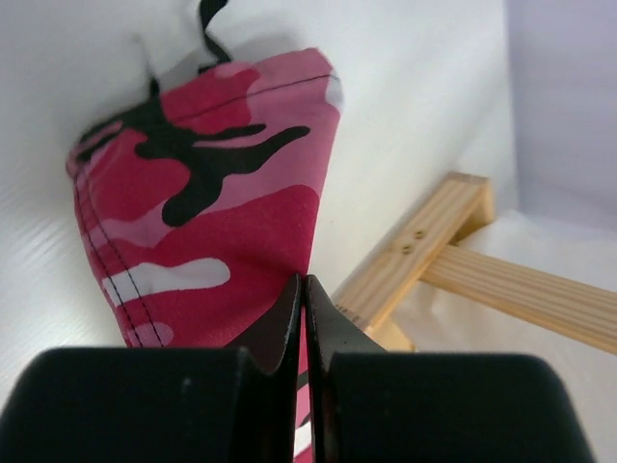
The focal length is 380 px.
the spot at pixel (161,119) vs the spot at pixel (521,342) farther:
The spot at pixel (521,342)
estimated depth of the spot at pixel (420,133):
15 inches
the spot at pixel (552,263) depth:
15 inches
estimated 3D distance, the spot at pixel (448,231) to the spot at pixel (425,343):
5 inches
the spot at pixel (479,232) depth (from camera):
17 inches
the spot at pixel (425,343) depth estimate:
15 inches
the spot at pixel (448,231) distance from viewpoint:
15 inches
